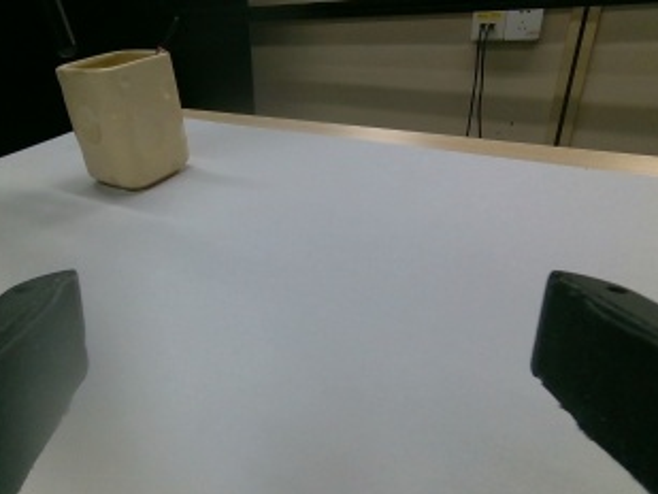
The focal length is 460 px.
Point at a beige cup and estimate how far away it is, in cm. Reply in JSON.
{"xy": [120, 90], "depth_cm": 37.8}
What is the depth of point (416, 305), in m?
0.248
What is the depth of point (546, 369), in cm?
8.6
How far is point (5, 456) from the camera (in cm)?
6.4
